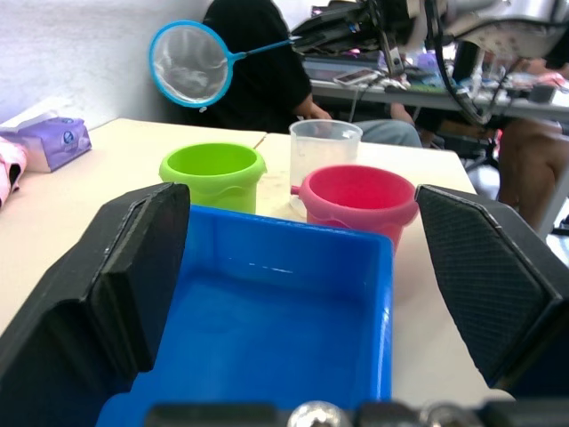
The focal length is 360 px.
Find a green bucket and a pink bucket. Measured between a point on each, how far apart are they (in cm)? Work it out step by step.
Green bucket: at (228, 180), depth ≈ 37.0 cm
Pink bucket: at (348, 196), depth ≈ 40.8 cm
Gap across the image ≈ 13.4 cm
Depth gap = 40.8 - 37.0 = 3.8 cm
Total distance = sqrt(gap across the image^2 + depth gap^2) = sqrt(13.4^2 + 3.8^2) = 13.9 cm
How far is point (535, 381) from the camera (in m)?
0.061
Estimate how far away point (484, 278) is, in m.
0.069
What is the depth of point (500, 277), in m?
0.065
